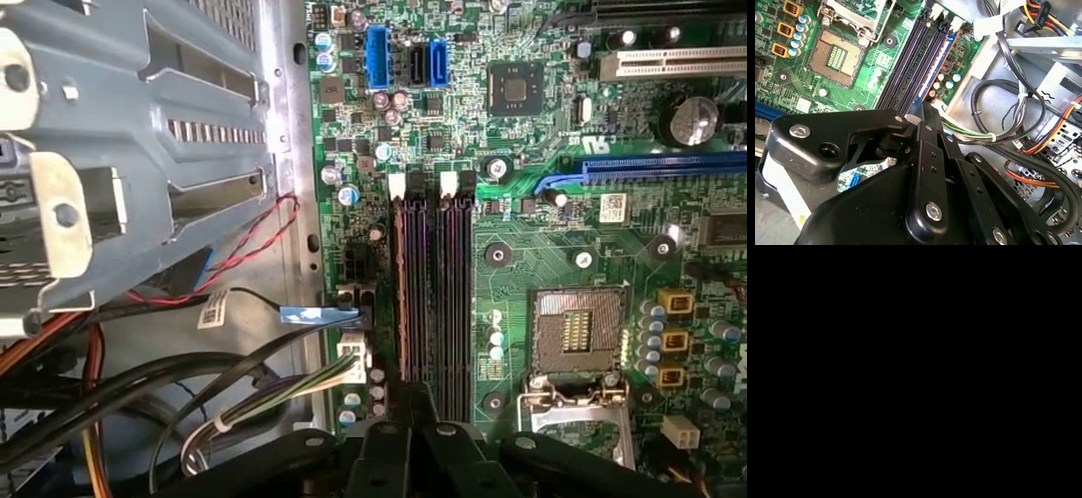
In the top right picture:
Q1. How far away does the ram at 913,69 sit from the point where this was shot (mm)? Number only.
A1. 195

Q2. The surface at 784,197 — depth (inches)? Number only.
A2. 2.6

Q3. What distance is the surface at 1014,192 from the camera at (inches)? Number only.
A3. 3.9

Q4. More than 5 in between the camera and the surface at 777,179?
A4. nope

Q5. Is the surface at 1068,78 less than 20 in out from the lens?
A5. yep

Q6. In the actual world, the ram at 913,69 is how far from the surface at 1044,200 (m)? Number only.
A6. 0.191

